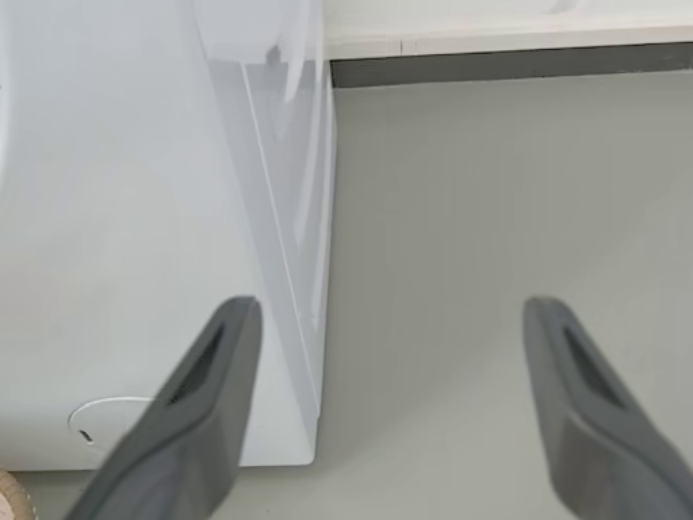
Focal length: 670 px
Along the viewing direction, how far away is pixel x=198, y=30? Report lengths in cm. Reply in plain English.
About 27.2 cm from the camera.
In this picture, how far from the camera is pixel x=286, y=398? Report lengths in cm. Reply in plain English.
I'd estimate 46.4 cm.
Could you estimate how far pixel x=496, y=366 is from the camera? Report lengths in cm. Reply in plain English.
The depth is 61.9 cm.
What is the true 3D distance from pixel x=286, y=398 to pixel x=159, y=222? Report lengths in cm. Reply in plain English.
Somewhere around 17.8 cm.
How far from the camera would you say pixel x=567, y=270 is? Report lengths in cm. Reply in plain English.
I'd estimate 69.0 cm.
